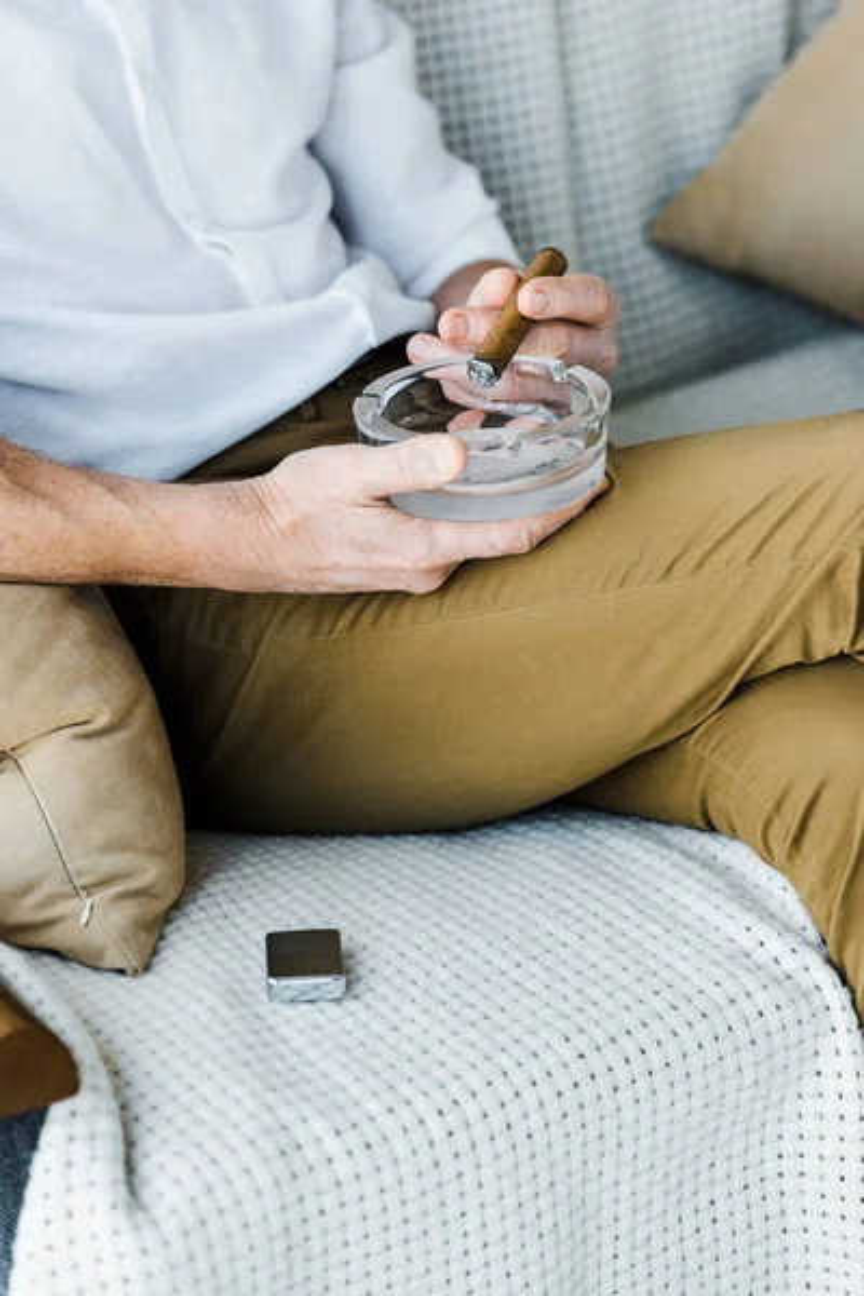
Q1. What's the length of the vector from the glass ashtray at (x=497, y=435) to the silver lighter at (x=305, y=966), in meters? No need to be exact. Just the number.
A1. 0.3

Q2. Give me the depth of the silver lighter. In meters, please. No need to be exact. Just the number.
A2. 1.4

Q3. Width of the silver lighter greater than 0.08 metres? Yes or no?
A3. No

Q4. The cigar — depth, in meters? No need to be exact. Just the number.
A4. 1.5

